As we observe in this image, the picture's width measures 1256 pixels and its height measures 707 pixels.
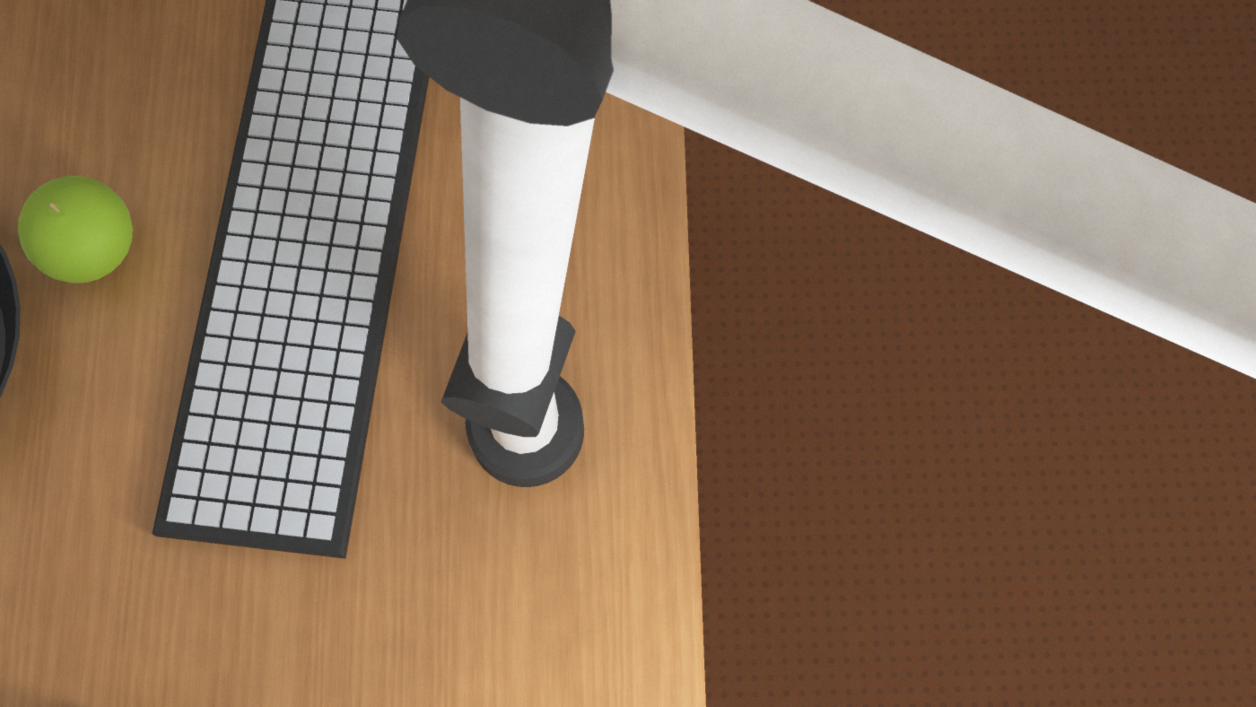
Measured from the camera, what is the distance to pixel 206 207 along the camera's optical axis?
41.22 inches

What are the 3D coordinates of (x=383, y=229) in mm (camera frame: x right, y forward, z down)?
(-174, 1024, -88)

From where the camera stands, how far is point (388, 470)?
0.991 m

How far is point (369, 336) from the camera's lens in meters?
1.004

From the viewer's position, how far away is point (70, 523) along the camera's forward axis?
98.0 centimetres

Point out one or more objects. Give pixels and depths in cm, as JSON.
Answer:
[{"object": "keyboard", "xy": [298, 284], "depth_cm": 101.2}]

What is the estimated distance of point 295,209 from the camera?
40.48 inches

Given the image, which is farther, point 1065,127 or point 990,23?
point 990,23

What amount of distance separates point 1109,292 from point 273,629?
692 mm

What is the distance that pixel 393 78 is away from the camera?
105.9cm

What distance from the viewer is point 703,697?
3.108ft

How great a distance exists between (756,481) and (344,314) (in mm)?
839

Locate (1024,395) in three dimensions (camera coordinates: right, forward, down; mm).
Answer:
(491, 1778, 52)

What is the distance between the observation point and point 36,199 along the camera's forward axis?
979mm

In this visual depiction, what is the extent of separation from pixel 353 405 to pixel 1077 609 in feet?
3.438

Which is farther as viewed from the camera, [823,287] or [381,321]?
[823,287]

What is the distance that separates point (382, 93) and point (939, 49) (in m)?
1.068

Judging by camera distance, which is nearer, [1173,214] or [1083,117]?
[1173,214]
